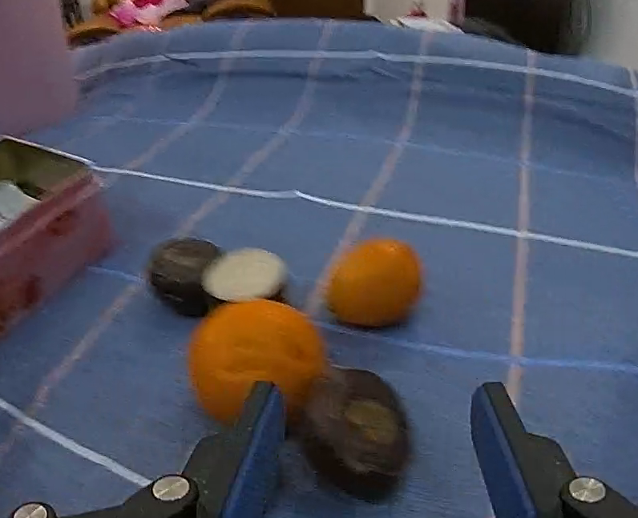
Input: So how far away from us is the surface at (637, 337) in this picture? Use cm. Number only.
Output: 18.0
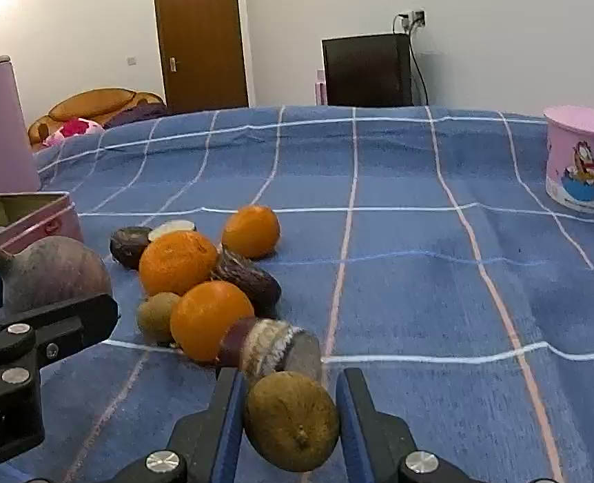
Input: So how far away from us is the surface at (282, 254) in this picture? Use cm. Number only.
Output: 28.2
